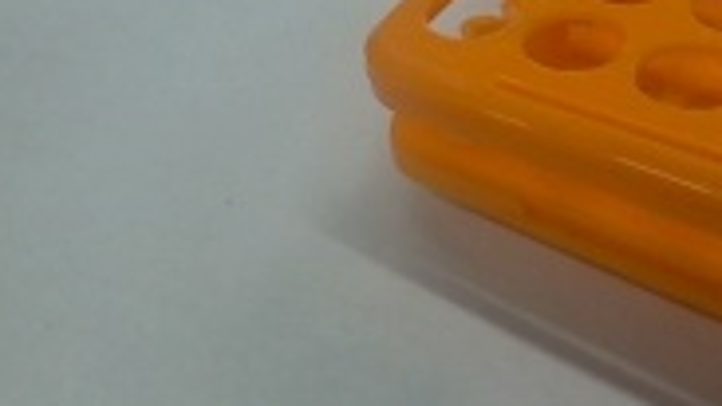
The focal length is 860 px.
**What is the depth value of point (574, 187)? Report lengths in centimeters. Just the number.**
16.7

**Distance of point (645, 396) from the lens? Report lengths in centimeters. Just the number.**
16.7

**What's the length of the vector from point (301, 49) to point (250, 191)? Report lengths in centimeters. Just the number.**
5.9

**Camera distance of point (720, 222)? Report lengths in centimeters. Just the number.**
14.1

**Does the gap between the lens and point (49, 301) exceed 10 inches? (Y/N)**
N

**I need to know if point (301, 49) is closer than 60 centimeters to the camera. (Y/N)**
Y

